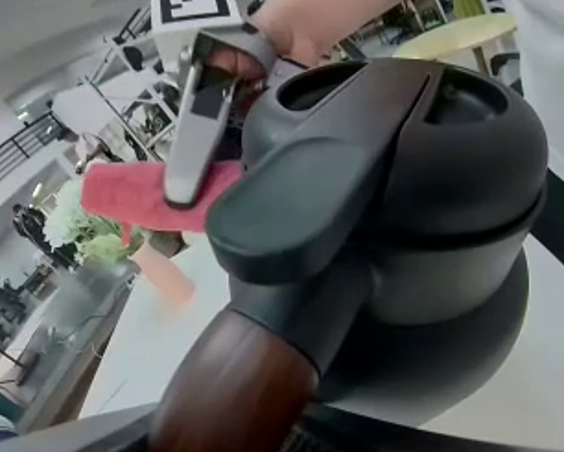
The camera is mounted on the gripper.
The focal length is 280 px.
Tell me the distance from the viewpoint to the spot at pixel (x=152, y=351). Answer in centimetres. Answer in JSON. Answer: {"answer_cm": 40.6}
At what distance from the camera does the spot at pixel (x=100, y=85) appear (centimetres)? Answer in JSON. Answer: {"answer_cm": 237.6}
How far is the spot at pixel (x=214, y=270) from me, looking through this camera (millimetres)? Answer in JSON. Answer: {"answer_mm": 519}
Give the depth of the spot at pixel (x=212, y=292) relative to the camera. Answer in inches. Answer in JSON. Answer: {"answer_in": 18.2}
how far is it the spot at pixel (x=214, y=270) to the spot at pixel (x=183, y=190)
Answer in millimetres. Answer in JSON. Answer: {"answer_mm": 366}
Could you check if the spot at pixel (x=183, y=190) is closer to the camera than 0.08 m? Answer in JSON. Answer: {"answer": false}
